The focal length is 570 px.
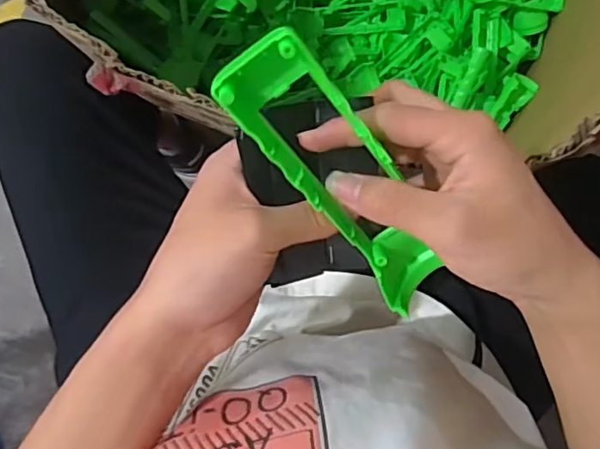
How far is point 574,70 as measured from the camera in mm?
640

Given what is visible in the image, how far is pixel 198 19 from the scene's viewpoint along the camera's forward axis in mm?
788

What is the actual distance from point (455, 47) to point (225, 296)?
2.092 feet

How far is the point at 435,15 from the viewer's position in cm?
76.5

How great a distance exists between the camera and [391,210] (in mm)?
252

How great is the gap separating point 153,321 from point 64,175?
317 millimetres

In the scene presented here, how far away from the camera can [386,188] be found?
254 mm

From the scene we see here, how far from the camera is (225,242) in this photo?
0.269 m

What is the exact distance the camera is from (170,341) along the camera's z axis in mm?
282

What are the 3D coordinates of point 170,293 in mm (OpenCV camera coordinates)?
(-59, 30, 275)

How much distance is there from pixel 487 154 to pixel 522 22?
0.671 metres

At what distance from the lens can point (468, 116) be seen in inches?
10.08

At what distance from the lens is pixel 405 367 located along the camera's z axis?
349 millimetres

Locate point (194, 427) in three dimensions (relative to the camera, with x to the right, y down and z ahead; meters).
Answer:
(-0.054, 0.105, 0.322)

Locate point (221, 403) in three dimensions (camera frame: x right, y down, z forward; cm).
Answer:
(-4.2, 9.8, 33.8)
